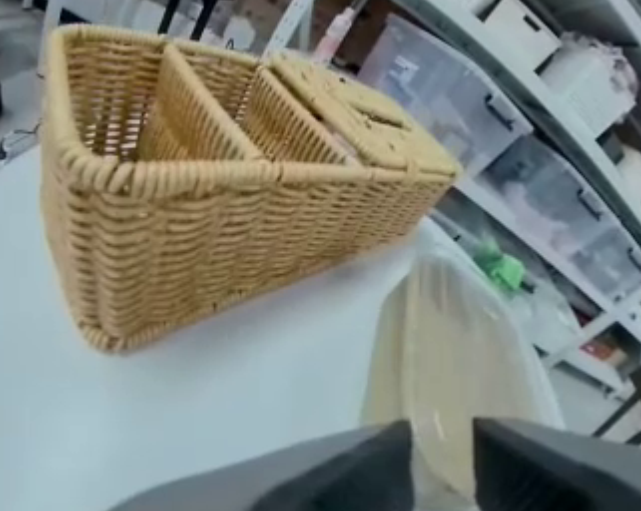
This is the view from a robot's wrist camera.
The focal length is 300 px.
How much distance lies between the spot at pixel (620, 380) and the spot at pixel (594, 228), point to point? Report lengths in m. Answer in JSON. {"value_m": 1.761}
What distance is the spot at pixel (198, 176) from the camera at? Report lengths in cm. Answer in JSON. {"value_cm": 9.2}
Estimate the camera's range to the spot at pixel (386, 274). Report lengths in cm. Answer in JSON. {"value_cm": 26.0}
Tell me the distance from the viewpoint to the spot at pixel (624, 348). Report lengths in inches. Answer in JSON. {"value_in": 57.3}
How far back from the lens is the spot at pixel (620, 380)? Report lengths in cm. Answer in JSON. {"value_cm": 144.8}
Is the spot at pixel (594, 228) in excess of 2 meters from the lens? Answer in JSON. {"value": false}
